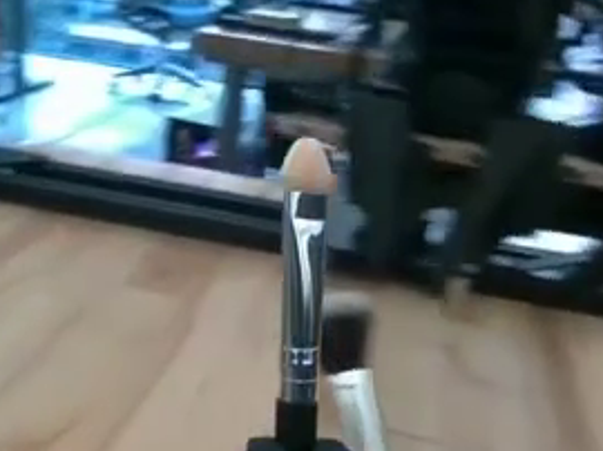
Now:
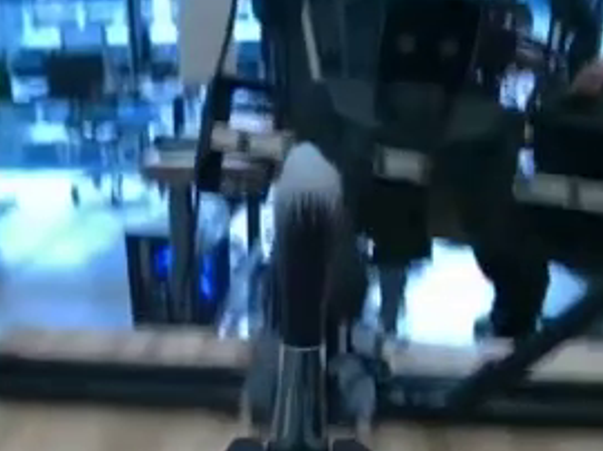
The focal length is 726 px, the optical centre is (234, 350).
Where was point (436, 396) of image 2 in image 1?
[547, 264]
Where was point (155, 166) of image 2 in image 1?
[214, 34]
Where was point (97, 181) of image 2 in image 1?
[138, 79]
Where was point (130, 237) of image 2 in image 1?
[172, 124]
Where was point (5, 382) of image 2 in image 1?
[34, 184]
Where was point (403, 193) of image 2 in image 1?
moved
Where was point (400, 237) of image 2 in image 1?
moved
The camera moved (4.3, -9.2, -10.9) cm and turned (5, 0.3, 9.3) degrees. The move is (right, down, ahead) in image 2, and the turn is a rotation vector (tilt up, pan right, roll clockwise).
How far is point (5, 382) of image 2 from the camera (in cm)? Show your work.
In image 1: (34, 184)
Lens distortion: small
With the camera's turn undone = (34, 184) rotated by (-5, -0.3, -9.3) degrees = (14, 283)
Disparity in y = 283 - 382 = -99 px
Pixels from centre = 283 - 350 = -67 px
Depth = (focal length × move down - pixels from centre × move ahead) / disparity = (726 × (-9.2) - (-67) × (-10.9)) / (-99) = (-6679.2 - 730.3) / (-99) = -7409.5 / (-99) = 74.8 cm
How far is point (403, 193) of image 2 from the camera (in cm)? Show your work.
In image 1: it moved, so can't triangulate
Depth by eye ≈ 30.6 cm
